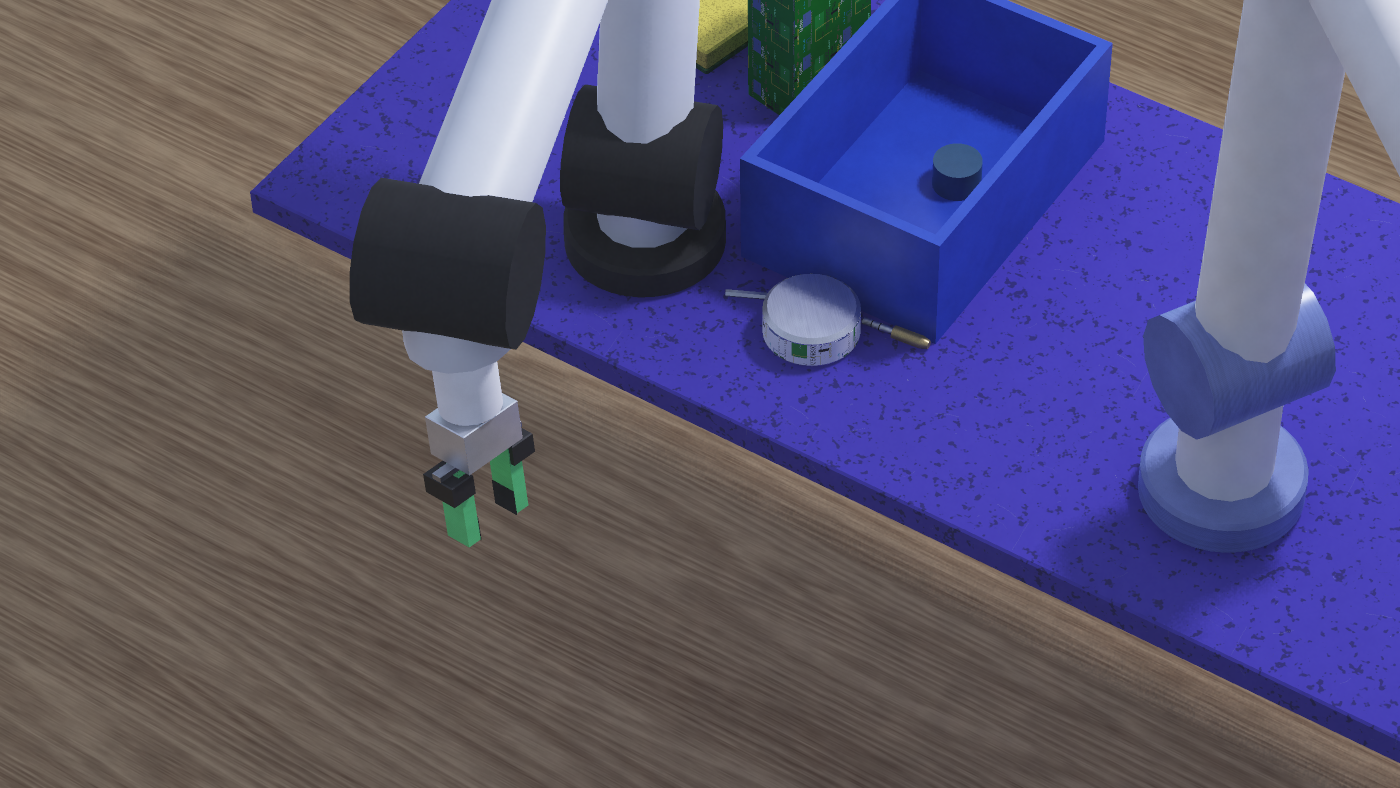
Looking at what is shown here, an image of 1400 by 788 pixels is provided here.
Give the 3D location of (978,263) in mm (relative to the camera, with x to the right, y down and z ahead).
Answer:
(242, -113, 3319)

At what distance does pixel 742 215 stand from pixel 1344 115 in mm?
1380

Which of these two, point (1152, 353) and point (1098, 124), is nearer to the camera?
point (1152, 353)

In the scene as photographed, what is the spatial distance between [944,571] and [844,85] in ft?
2.626

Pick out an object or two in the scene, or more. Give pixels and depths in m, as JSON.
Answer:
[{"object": "plug", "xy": [900, 334], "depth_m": 3.302}]

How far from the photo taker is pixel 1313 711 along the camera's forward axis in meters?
3.050

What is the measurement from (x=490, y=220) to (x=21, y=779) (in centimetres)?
132.9

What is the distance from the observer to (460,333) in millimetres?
2795

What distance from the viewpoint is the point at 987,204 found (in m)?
3.278

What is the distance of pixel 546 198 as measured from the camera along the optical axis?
11.276 feet

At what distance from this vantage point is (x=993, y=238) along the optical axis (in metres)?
3.326

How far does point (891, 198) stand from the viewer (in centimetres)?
342.6

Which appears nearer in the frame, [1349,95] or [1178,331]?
[1178,331]

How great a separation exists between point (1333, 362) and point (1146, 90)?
1.537 m

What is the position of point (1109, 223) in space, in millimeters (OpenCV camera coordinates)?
(365, -152, 3404)

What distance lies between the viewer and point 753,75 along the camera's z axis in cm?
350.0

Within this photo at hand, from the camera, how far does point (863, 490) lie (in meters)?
3.207

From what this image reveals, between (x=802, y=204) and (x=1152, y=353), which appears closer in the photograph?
(x=1152, y=353)
